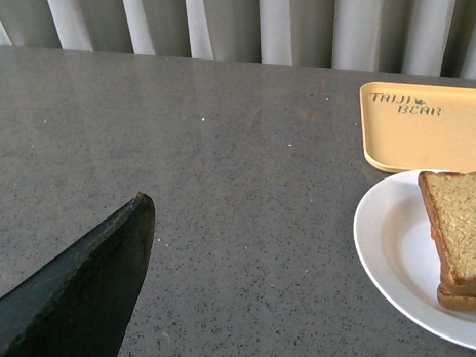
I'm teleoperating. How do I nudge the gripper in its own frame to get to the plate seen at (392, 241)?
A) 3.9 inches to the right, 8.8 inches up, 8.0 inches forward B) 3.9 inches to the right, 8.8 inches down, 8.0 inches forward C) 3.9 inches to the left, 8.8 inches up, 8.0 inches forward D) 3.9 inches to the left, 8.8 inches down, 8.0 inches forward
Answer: B
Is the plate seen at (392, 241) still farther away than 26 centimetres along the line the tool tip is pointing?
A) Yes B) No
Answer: B
